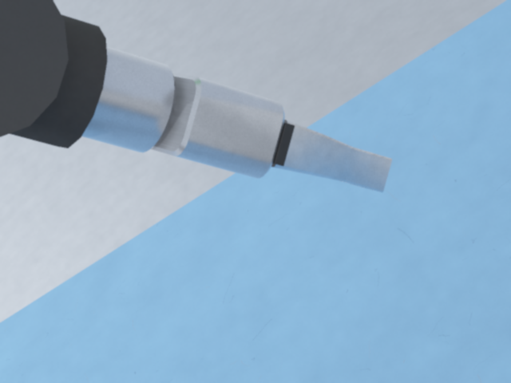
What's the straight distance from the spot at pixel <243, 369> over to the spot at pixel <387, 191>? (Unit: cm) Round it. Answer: 17 cm
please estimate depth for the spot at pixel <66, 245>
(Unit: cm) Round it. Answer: 322 cm
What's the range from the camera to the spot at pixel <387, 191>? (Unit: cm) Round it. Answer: 106 cm
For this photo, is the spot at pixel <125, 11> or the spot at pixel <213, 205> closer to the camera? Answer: The spot at pixel <213, 205>
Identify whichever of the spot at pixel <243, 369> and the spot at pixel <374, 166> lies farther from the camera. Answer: The spot at pixel <243, 369>
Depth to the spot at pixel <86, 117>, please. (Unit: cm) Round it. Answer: 75 cm
